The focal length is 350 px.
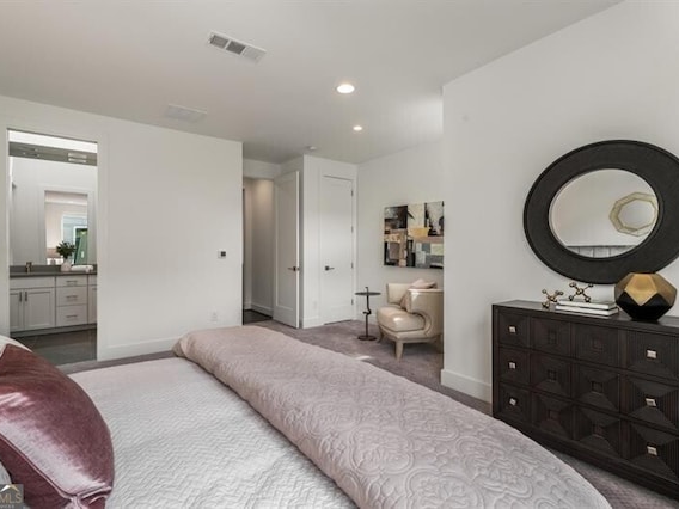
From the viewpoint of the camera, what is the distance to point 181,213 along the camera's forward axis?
4146 millimetres

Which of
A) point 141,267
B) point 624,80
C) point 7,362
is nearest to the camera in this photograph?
point 7,362

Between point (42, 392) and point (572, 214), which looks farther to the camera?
point (572, 214)

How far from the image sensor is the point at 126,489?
848mm

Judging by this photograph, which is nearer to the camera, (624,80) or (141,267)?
(624,80)

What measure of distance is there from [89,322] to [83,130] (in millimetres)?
2983

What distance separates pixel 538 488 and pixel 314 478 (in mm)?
529

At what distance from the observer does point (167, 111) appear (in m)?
3.54

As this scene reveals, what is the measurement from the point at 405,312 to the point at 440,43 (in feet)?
8.80

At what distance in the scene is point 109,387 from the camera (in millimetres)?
1466

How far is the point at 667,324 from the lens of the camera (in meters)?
1.71

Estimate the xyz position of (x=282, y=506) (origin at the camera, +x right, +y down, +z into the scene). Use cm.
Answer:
(-13, 58, 81)

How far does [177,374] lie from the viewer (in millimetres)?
1665

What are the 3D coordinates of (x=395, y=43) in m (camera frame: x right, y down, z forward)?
(0.38, -1.47, 2.44)

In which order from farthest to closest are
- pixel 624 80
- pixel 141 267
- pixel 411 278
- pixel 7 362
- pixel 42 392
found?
pixel 411 278, pixel 141 267, pixel 624 80, pixel 7 362, pixel 42 392

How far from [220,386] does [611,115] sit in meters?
2.66

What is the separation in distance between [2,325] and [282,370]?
339 centimetres

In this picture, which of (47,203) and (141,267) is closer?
(141,267)

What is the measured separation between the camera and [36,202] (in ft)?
16.9

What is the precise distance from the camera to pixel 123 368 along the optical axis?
1.76 meters

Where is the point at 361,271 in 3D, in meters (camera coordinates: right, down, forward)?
(0.36, 0.29, 5.84)

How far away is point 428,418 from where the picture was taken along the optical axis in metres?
1.08

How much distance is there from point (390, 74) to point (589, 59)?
1339mm
